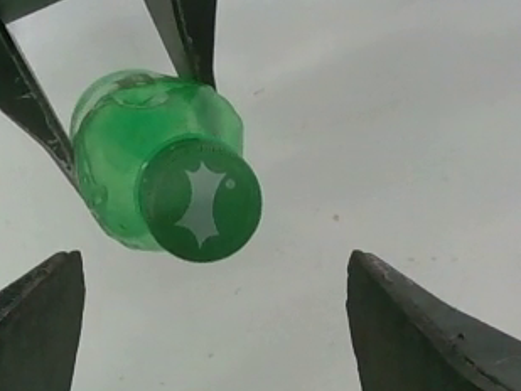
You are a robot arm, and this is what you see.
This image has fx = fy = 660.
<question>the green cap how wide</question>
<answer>2.8 cm.</answer>
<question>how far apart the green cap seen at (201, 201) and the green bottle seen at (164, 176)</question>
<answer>1.1 cm.</answer>
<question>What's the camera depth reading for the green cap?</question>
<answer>16.0 cm.</answer>
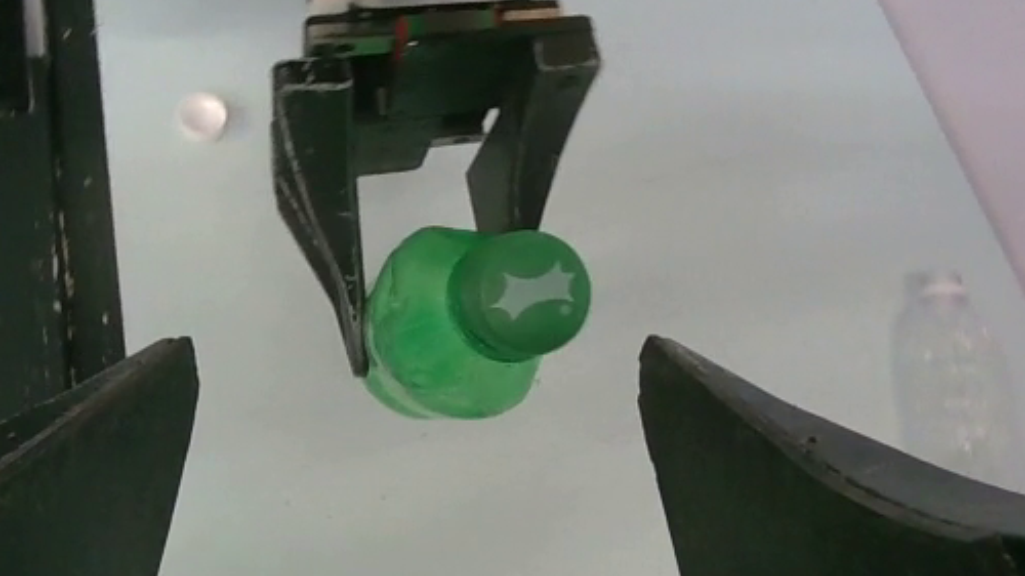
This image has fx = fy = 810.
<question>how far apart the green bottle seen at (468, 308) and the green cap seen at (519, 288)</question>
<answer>1.4 cm.</answer>
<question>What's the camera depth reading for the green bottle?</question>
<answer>19.2 cm.</answer>
